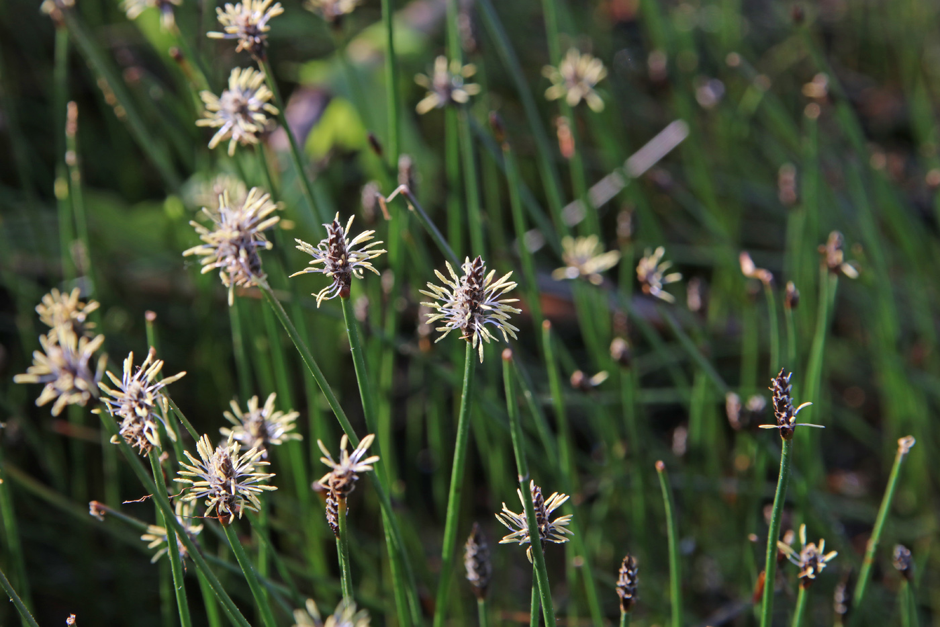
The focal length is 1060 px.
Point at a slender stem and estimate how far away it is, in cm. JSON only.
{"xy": [880, 525], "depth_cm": 19.8}
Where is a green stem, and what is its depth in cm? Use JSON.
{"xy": [528, 491], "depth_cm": 16.4}
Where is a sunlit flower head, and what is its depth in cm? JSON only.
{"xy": [236, 239], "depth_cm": 15.3}
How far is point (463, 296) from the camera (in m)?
0.157
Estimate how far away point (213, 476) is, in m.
0.163
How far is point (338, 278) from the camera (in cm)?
15.8
